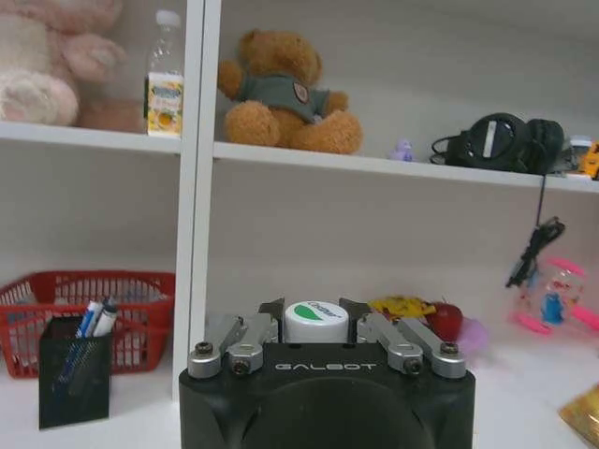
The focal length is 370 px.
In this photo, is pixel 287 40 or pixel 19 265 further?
pixel 19 265

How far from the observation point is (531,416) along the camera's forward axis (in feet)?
1.71

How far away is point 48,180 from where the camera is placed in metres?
0.62

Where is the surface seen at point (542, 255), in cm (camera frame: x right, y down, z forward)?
(60.6, 7.0, 88.8)

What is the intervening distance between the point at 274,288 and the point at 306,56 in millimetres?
434

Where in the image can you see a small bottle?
(315,321)

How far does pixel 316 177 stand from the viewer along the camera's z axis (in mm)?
728

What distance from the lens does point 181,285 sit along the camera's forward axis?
1.524ft

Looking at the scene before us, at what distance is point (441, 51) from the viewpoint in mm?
751

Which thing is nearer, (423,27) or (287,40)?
(287,40)

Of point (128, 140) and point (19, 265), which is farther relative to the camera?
point (19, 265)

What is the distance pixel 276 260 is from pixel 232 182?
0.18m

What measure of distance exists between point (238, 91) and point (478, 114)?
539 millimetres

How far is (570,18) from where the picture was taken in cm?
72.4

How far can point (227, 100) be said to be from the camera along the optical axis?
61.3 centimetres

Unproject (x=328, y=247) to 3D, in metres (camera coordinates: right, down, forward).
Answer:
(0.070, 0.042, 0.758)

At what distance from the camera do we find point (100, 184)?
0.64 m

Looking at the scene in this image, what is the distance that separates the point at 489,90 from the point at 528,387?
0.60 meters
